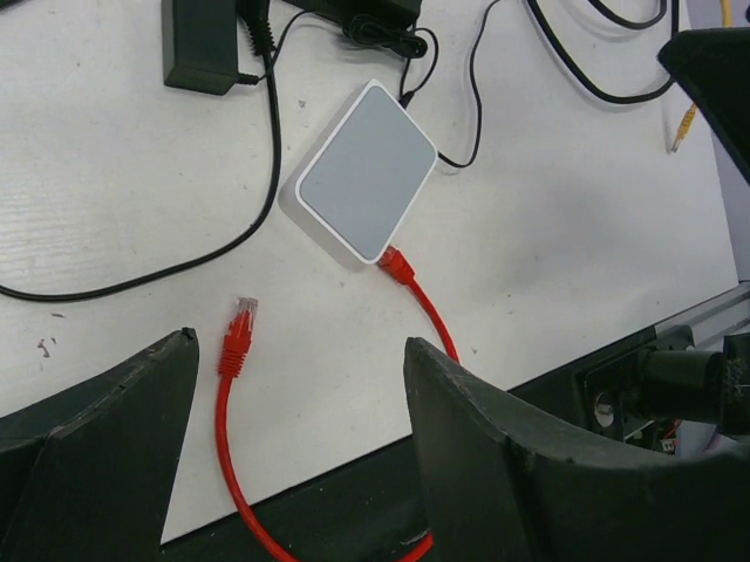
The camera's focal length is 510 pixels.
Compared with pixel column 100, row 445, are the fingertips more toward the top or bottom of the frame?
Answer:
Top
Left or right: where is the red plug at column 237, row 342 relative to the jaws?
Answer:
left
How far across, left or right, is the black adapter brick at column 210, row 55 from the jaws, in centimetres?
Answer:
5 left
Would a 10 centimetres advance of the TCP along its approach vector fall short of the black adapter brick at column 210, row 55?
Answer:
Yes
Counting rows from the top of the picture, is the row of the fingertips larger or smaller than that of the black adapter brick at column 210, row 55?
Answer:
Larger
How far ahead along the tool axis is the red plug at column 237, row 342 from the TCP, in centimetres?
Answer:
7
